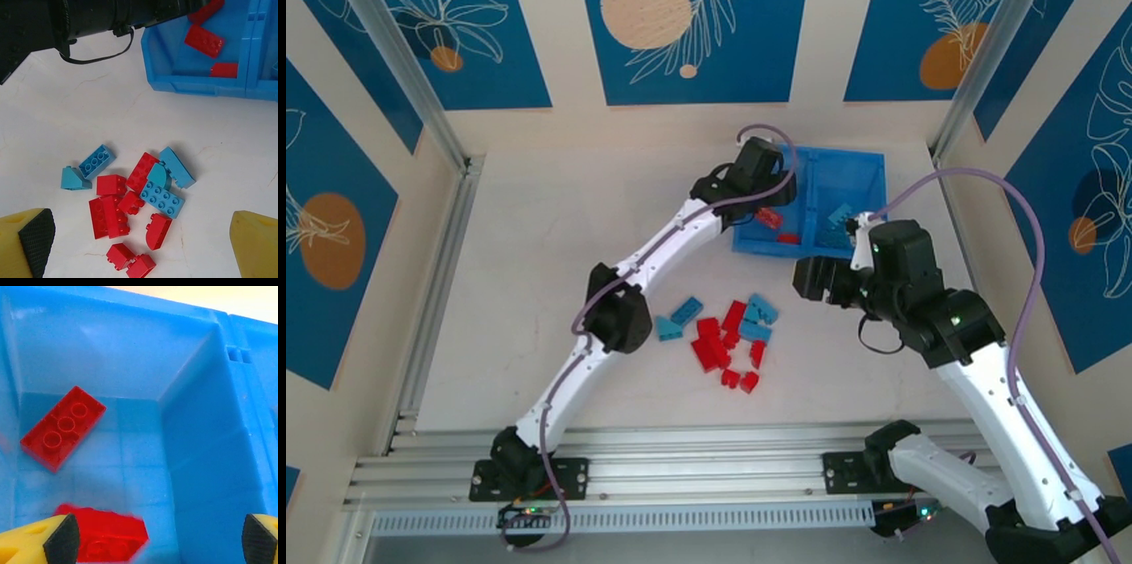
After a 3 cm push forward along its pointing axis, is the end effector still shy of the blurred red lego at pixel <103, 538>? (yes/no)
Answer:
Yes.
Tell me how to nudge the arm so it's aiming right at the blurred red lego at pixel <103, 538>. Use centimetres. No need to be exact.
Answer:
3 left / 6 down
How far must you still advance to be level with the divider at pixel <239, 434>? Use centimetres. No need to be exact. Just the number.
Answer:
7
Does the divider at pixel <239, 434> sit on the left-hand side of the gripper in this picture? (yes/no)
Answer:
No.
